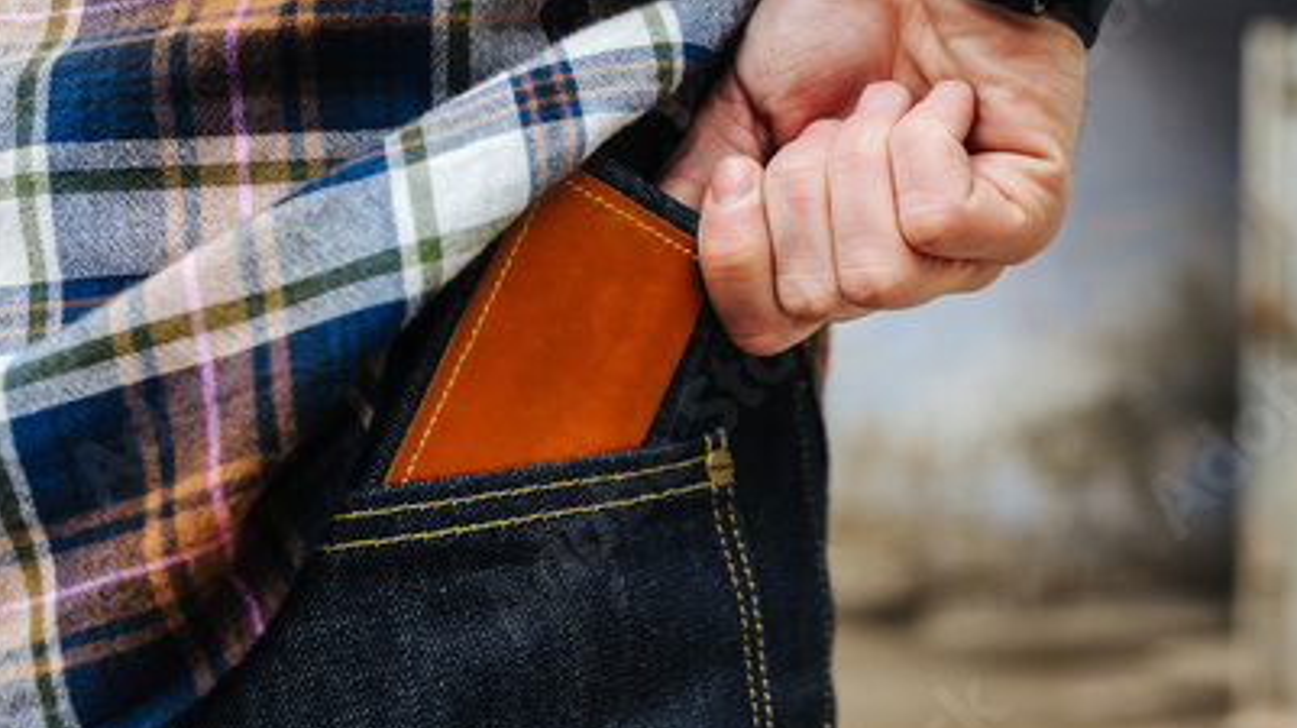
the brown leather wallet depth estimate = 55.1 centimetres
